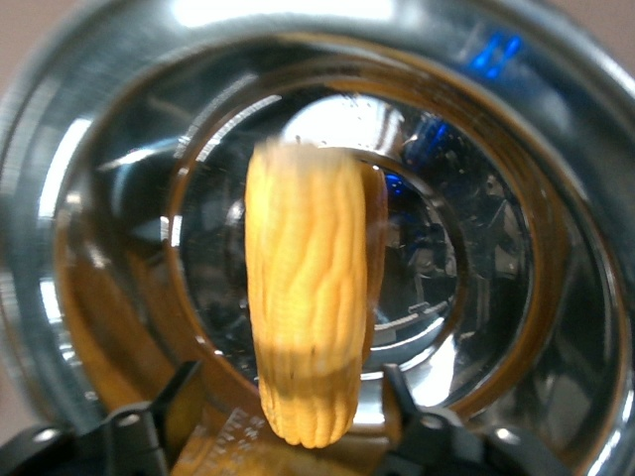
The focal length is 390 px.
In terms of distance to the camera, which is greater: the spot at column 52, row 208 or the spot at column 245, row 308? The spot at column 245, row 308.
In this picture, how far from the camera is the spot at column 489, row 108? 4.6 inches.
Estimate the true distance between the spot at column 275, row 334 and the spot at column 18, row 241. 4.2 inches.
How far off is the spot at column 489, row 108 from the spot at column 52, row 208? 6.3 inches.
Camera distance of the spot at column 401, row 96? 6.5 inches.
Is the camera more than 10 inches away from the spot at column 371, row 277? No.
